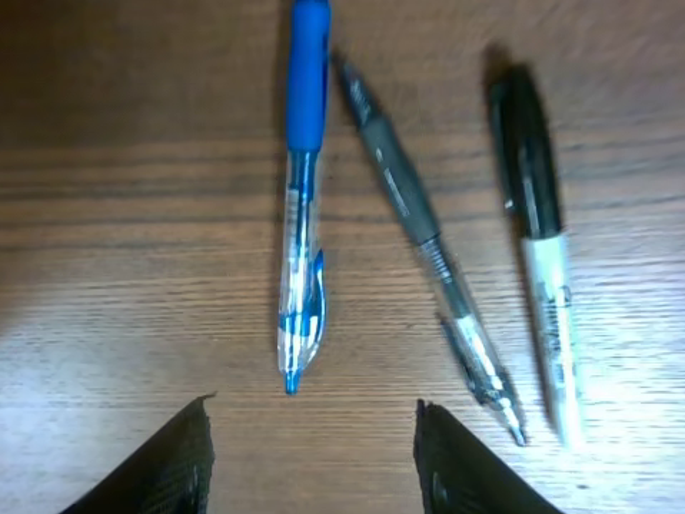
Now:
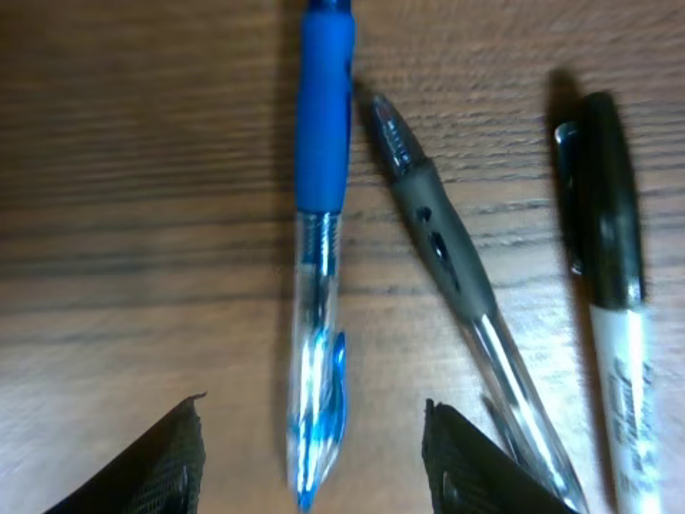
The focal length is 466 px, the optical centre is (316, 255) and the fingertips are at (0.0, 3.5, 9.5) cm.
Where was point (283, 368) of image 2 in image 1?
[277, 278]
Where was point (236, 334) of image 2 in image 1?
[243, 248]
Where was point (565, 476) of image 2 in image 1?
[501, 381]
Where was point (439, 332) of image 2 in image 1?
[400, 256]
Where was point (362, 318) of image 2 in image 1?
[337, 241]
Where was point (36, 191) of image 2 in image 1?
[103, 133]
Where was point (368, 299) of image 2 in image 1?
[342, 226]
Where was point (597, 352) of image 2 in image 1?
[527, 277]
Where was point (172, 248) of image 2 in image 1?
[198, 179]
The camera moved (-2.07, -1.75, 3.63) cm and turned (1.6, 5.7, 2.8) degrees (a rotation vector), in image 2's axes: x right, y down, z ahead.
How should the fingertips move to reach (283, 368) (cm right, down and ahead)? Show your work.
Match in image 1: (277, 278)
Lens distortion: small
Corrected for the turn = (277, 278) rotated by (-1.6, -5.7, -2.8) degrees = (231, 295)
Shift in y = 295 - 368 = -73 px
Pixels from centre = 295 - 255 = 40 px
Depth = (focal length · move down - pixels from centre · move ahead) / shift = (466 · (-1.75) - 40 · 3.63) / (-73) = (-815.5 - 145.2) / (-73) = -960.7 / (-73) = 13.2 cm
Right of the camera = (x - centre x) · depth / focal length = (283 - 316) · 13.2 / 466 = -0.9 cm
Down from the camera = (y - centre y) · depth / focal length = (368 - 255) · 13.2 / 466 = 3.2 cm
From the fingertips = (right, down, depth) - fingertips = (-0.9, 3.2, 13.2) - (0.0, 3.5, 9.5) = (-0.9, -0.3, 3.7) cm
Is that point where the fingertips would close? no
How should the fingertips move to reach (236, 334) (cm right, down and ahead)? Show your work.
Match in image 1: (243, 248)
Lens distortion: small
Corrected for the turn = (243, 248) rotated by (-1.6, -5.7, -2.8) degrees = (195, 266)
Shift in y = 266 - 334 = -68 px
Pixels from centre = 266 - 255 = 11 px
Depth = (focal length · move down - pixels from centre · move ahead) / shift = (466 · (-1.75) - 11 · 3.63) / (-68) = (-815.5 - 39.93) / (-68) = -855.43 / (-68) = 12.6 cm
Right of the camera = (x - centre x) · depth / focal length = (236 - 316) · 12.6 / 466 = -2.2 cm
Down from the camera = (y - centre y) · depth / focal length = (334 - 255) · 12.6 / 466 = 2.1 cm
From the fingertips = (right, down, depth) - fingertips = (-2.2, 2.1, 12.6) - (0.0, 3.5, 9.5) = (-2.2, -1.4, 3.1) cm
Is that point where the fingertips would close? no
